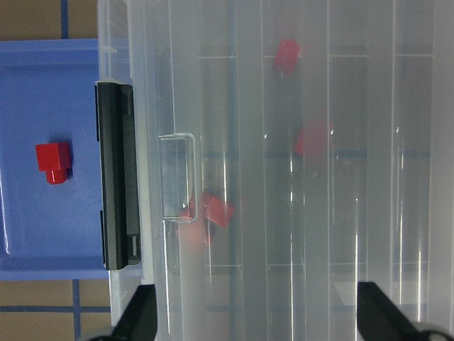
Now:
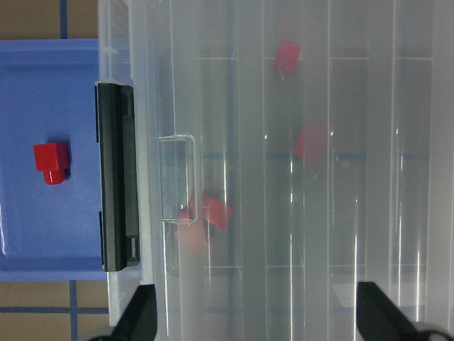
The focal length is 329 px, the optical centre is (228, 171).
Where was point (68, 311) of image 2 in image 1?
[71, 310]
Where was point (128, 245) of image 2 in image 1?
[129, 244]
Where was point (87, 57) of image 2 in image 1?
[88, 57]
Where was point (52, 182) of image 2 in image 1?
[54, 182]
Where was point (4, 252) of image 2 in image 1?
[8, 252]
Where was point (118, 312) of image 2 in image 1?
[119, 311]
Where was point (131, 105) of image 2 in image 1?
[131, 104]
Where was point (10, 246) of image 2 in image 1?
[14, 246]
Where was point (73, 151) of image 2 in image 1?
[75, 151]
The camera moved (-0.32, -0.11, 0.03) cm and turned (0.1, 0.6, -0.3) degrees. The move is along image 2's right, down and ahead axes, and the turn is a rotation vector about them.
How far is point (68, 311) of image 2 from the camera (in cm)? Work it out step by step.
Same point in image 1: (71, 310)
Lens distortion: small
Corrected for the turn = (71, 310) rotated by (-0.1, -0.6, 0.3) degrees = (66, 311)
Parallax in x = 66 - 68 = -2 px, too small to triangulate
Depth by eye: about 49.0 cm
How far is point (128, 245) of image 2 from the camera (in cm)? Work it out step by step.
Same point in image 1: (129, 244)
Lens distortion: small
Corrected for the turn = (129, 244) rotated by (-0.1, -0.6, 0.3) degrees = (125, 244)
Parallax in x = 125 - 128 = -3 px, too small to triangulate
Depth by eye: about 31.0 cm
